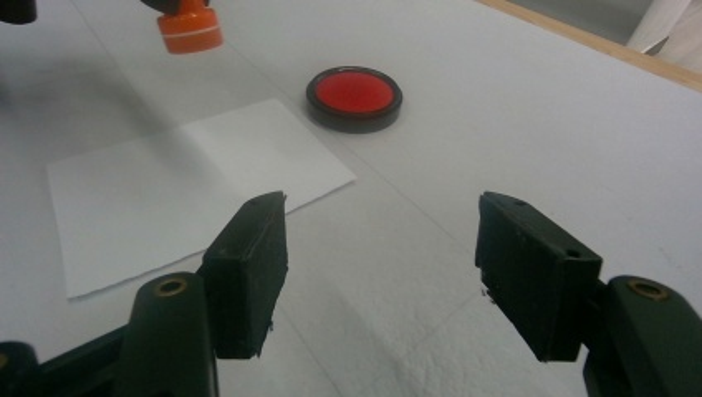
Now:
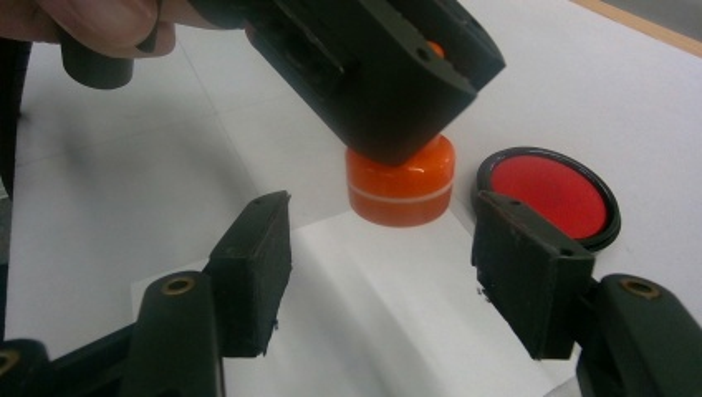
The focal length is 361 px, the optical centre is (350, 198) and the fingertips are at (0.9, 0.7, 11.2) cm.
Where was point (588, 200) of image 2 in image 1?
[382, 91]
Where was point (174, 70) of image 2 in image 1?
[76, 32]
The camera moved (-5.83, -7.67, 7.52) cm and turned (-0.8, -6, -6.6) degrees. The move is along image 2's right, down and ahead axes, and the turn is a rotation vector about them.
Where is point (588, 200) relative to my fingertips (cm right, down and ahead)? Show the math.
Match in image 1: (382, 91)
Lens distortion: small
With the camera's turn undone = (382, 91) rotated by (0.8, 6, 6.6) degrees = (433, 90)
Shift in x = 433 − 588 = -155 px
Pixels from centre = 433 − 350 = 83 px
Depth = (focal length × move right − pixels from centre × move ahead) ÷ shift = (361 × (-5.83) − 83 × 7.52) ÷ (-155) = (-2104.63 − 624.16) ÷ (-155) = -2728.79 ÷ (-155) = 17.6 cm
Right of the camera ≈ 11.8 cm
Down from the camera ≈ 0.1 cm
From the fingertips = (right, down, depth) − fingertips = (11.8, 0.1, 17.6) − (0.9, 0.7, 11.2) = (10.9, -0.6, 6.4) cm
Is that point where the fingertips would close? no
